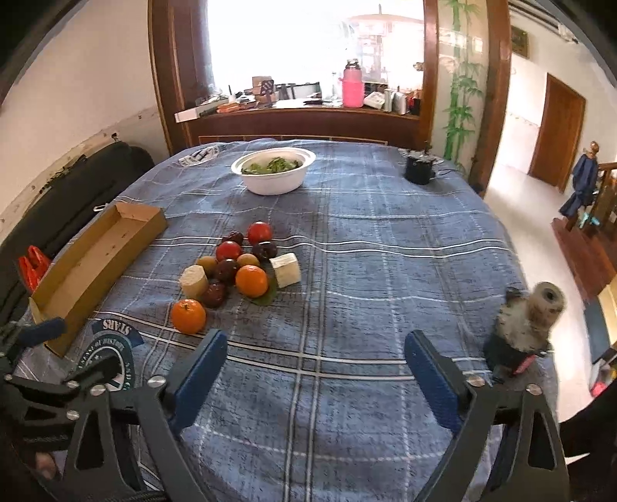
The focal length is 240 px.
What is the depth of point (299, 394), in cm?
17.2
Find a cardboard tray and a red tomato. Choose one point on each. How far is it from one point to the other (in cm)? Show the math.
Cardboard tray: pixel (112, 231), depth ≈ 36.4 cm
Red tomato: pixel (260, 232), depth ≈ 28.7 cm
Difference in the image plane ≈ 36.2 cm
Depth difference = 36.4 - 28.7 = 7.7 cm
Total distance = √(difference in the image plane² + depth difference²) = √(36.2² + 7.7²) = 37.0 cm
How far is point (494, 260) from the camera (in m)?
0.24
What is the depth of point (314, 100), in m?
0.79
